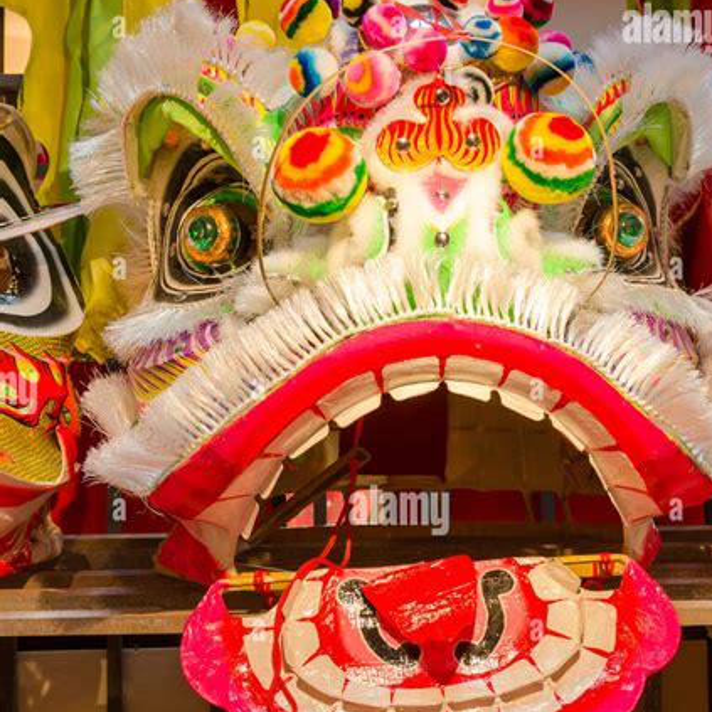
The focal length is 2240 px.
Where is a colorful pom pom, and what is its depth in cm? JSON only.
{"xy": [318, 174], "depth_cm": 192.4}
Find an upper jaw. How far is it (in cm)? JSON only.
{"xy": [408, 361], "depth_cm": 186.4}
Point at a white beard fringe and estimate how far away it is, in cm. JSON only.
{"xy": [414, 300], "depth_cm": 188.3}
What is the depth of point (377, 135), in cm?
199.8
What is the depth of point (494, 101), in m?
2.036
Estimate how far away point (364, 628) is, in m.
1.885
